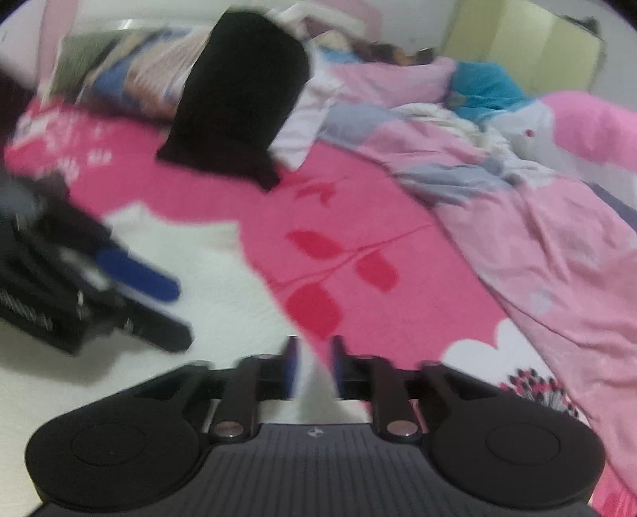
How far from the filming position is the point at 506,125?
0.545 m

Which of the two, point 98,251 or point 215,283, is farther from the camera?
point 215,283

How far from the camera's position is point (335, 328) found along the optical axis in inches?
8.73

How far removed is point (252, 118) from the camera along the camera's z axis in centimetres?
34.1

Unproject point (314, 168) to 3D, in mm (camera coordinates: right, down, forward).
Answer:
(-2, -160, 435)

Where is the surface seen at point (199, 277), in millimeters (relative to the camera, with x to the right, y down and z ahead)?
(-76, 3, 186)

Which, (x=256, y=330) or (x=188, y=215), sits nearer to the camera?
(x=256, y=330)

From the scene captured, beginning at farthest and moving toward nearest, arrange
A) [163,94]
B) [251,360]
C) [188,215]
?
[163,94]
[188,215]
[251,360]

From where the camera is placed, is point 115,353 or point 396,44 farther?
point 396,44

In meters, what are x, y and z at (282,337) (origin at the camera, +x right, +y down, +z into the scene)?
(-0.020, 0.039, 0.174)

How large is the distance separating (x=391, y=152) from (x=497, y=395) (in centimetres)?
51.6

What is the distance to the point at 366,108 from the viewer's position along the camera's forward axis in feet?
1.764

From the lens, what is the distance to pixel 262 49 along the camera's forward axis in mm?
326

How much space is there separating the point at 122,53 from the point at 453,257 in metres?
0.752

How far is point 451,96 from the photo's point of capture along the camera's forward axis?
731mm

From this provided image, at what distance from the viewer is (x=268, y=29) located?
321 millimetres

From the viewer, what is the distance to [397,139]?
0.496 metres

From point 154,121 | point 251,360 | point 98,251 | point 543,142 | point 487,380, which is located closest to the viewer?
point 251,360

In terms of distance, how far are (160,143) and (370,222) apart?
0.324 m

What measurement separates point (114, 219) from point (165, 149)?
0.197 metres

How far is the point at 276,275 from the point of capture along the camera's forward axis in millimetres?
243

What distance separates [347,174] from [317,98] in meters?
0.161

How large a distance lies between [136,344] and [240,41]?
0.405 metres
